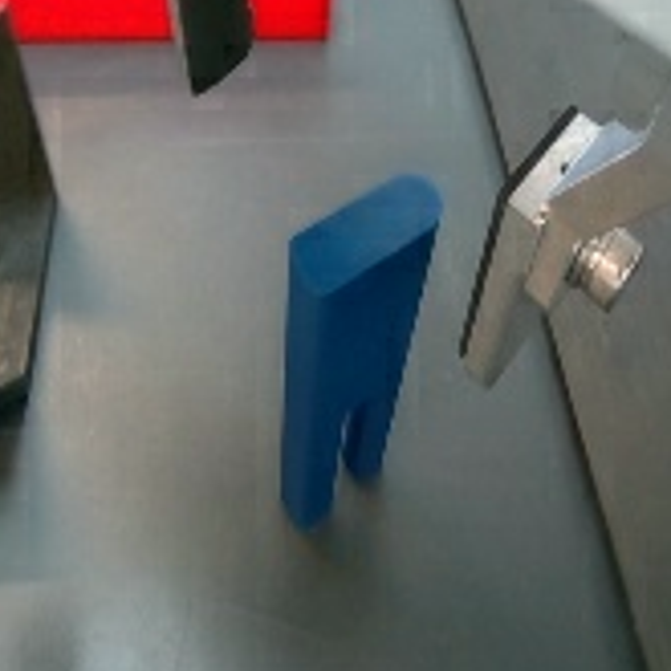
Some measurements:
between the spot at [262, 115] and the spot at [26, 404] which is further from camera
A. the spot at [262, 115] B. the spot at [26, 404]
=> A
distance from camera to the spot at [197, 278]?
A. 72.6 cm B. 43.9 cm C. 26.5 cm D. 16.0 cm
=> C
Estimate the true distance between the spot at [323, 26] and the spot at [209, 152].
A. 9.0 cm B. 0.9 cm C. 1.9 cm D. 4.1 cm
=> A
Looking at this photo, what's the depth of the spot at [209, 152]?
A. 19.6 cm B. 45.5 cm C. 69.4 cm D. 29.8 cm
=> D
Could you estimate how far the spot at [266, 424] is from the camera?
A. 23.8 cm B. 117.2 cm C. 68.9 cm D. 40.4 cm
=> A
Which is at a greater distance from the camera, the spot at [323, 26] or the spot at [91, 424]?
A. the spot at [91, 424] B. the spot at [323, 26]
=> B
